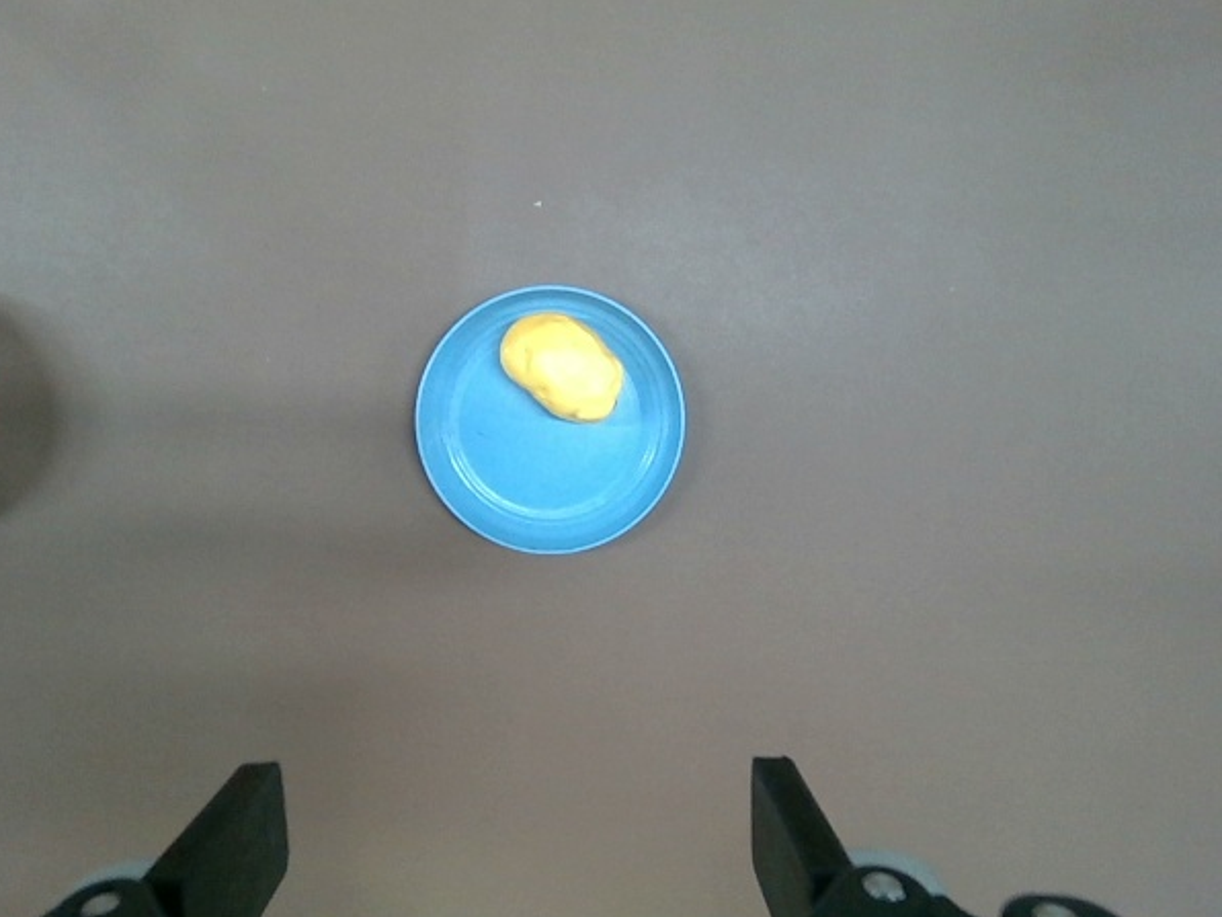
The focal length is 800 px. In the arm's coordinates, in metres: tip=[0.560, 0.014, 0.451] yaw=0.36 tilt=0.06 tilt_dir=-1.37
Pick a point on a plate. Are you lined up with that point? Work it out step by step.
Plate: at (546, 485)
Spot straight below the gripper: (556, 460)
Offset right in the picture ≈ -0.008 m
Offset up in the picture ≈ -0.018 m
Picture right, in the arm's axes = (cos(yaw), sin(yaw)) = (cos(0.36), sin(0.36)) = (0.936, 0.352)
Picture up, in the arm's axes = (-sin(yaw), cos(yaw)) = (-0.352, 0.936)
Move = offset right × picture right + offset up × picture up = -0.008 × (0.936, 0.352) + (-0.018) × (-0.352, 0.936) = (-0.001, -0.020) m
New position = tip + move = (0.560, 0.014) + (-0.001, -0.020) = (0.559, -0.006) m
Distance to move = √((-0.001)² + (-0.020)²) = 0.02002 m
Lined up (within 0.02 m)? 0.02002 ≥ 0.02, so no
